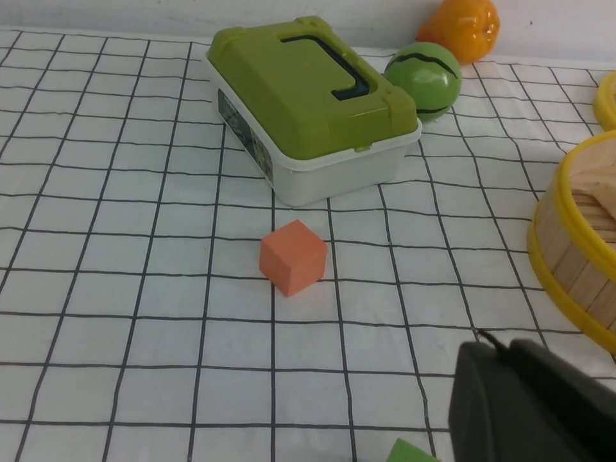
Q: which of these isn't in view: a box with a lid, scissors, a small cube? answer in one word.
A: scissors
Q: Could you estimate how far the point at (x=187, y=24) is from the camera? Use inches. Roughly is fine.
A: Roughly 28 inches.
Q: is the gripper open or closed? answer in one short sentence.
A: you can't tell, because only part of the gripper is in view.
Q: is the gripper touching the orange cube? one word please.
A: no
